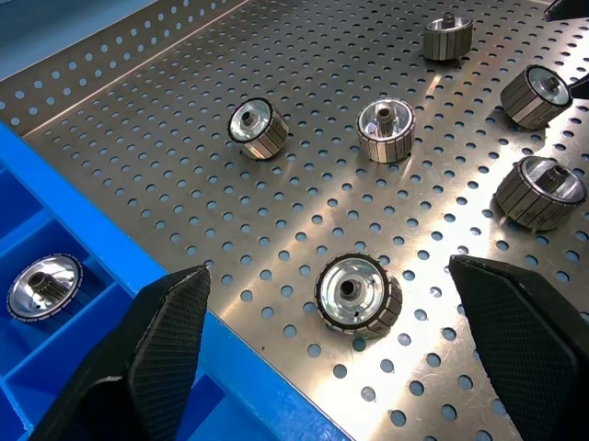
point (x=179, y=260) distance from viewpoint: 25.0 cm
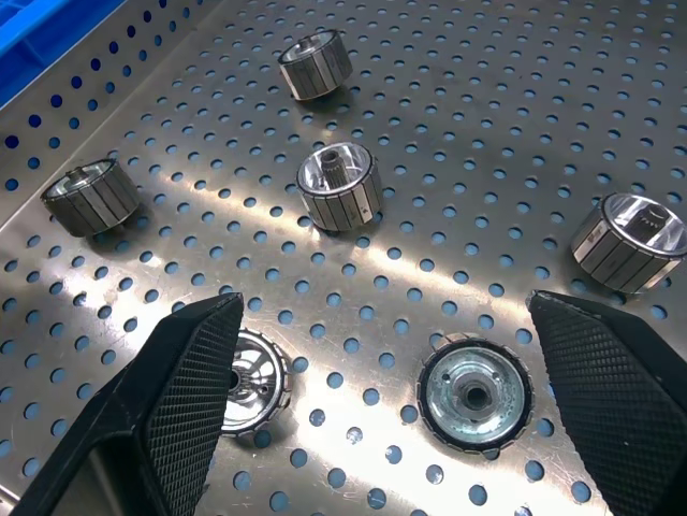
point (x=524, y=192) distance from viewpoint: 21.6 cm
